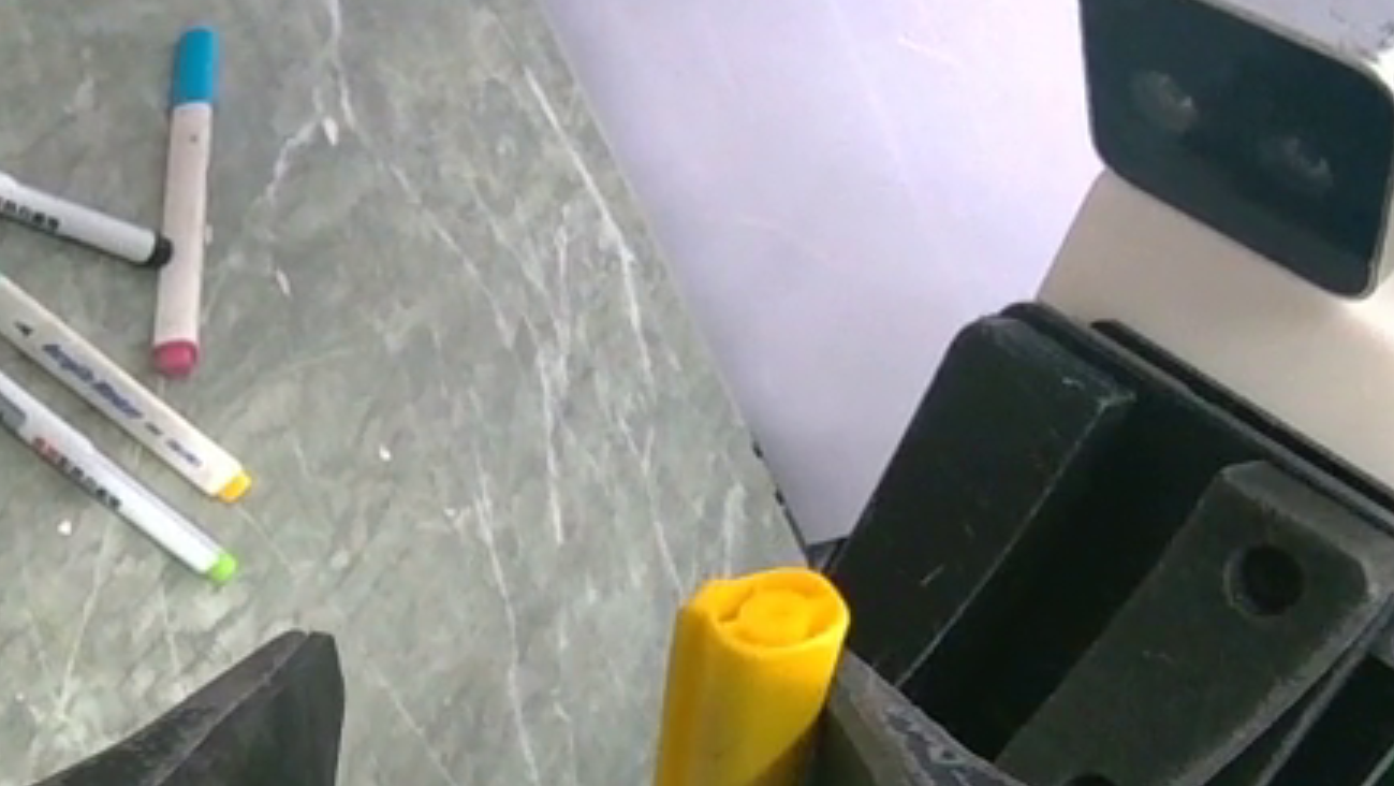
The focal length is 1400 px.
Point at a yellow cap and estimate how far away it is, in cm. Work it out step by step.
Pixel: (742, 719)
Endpoints: (665, 715), (801, 754)
Size in pixels = sqrt((801 - 665)^2 + (754 - 715)^2) = 141 px
True size: about 1.3 cm
Distance from the camera = focal length * true size / size in pixels = 1400 * 1.3 / 141 = 12.9 cm
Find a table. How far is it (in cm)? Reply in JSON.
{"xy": [484, 272], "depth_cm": 56.4}
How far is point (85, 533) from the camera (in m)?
0.374
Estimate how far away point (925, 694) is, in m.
0.177
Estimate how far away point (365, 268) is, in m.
0.502
